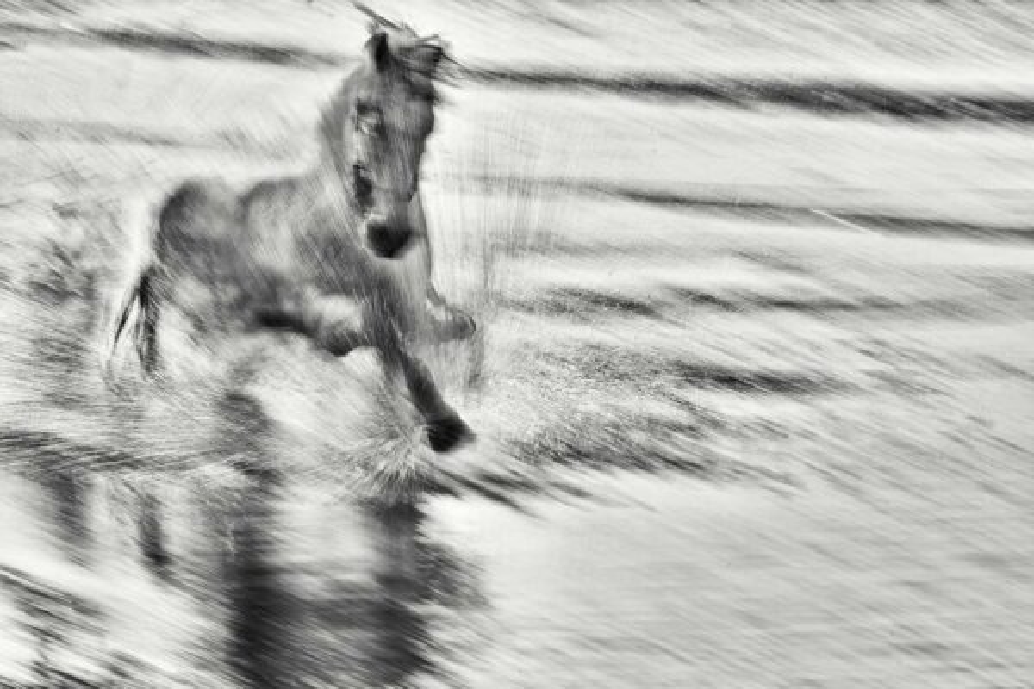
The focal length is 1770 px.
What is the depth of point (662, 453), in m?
4.878
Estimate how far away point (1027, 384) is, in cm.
486.3
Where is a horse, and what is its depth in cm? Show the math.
Position in the image: (319, 238)
Edges: (154, 372), (443, 45)
Apparent size = √((443 - 154)² + (372 - 45)²) = 436 px
Physical size ≈ 120.0 cm
Depth = focal length · physical size / apparent size = 1770 · 120.0 / 436 = 487.2 cm
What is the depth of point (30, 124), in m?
4.954
